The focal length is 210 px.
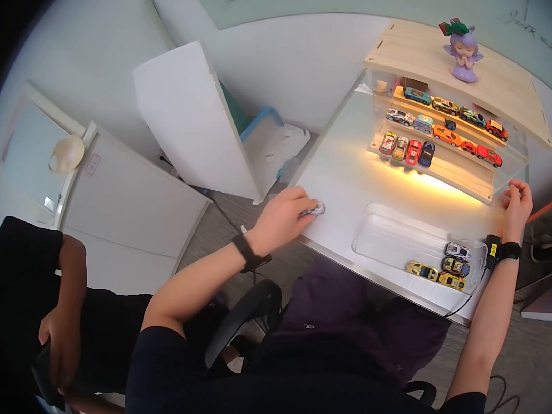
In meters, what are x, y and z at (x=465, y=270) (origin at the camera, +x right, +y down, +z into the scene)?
(0.360, 0.123, 0.274)

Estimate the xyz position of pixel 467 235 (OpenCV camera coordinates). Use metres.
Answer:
(0.407, 0.061, 0.314)

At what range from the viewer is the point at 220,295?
113.2cm

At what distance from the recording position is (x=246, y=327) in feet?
3.65

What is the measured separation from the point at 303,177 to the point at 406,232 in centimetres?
34.9

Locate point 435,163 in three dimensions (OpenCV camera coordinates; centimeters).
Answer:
(34.7, -10.1, 36.4)

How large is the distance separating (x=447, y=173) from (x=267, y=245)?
418 millimetres

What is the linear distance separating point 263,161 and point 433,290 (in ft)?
4.08

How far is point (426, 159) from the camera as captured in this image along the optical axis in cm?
36.5

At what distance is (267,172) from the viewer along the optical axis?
1.39m

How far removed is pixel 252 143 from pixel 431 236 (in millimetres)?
1263

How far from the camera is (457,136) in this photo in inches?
12.40

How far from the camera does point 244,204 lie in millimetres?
1469

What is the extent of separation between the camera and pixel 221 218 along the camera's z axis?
1.46 meters

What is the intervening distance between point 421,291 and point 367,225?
182 millimetres

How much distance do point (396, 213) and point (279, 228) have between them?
0.24 metres

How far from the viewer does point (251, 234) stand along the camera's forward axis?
0.38 m

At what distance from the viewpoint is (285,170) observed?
1.40m
